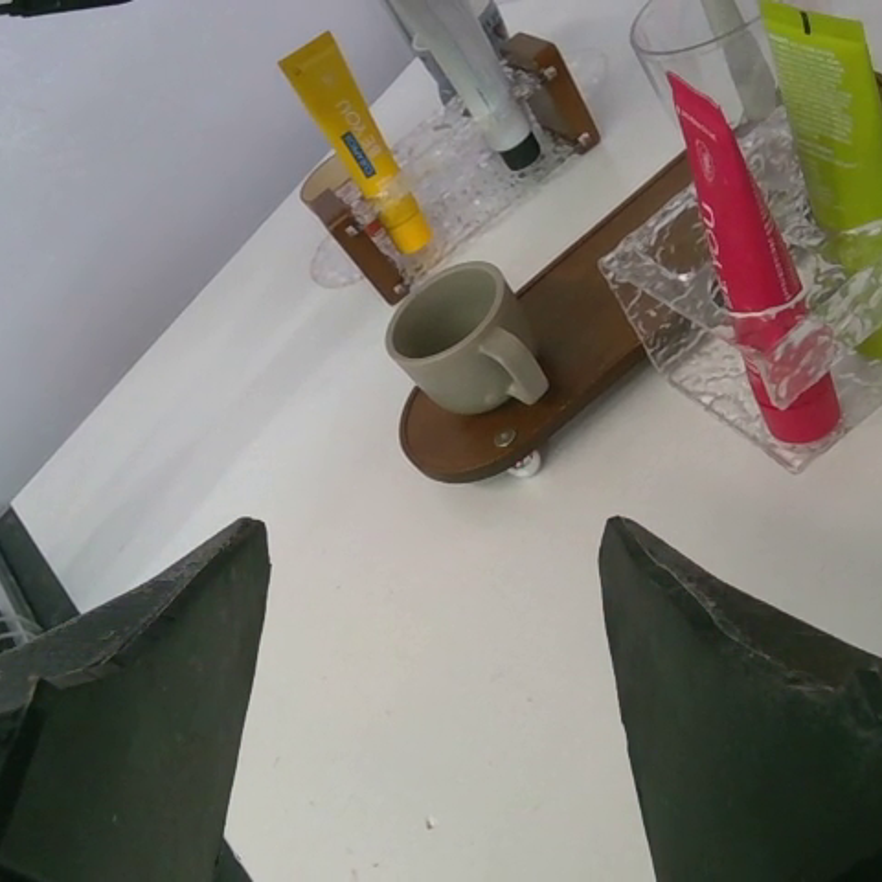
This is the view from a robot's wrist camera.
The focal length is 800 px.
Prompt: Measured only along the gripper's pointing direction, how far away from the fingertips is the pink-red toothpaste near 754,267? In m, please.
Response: 0.129 m.

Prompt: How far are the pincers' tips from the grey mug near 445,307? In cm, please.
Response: 27.0 cm.

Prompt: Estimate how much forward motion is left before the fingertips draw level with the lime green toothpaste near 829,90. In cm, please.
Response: 15.4 cm.

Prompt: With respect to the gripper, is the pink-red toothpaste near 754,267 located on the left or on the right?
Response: Right.

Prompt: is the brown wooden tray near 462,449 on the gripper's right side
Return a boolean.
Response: True

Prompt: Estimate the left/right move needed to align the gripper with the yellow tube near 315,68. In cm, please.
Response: 8.0 cm to the left.

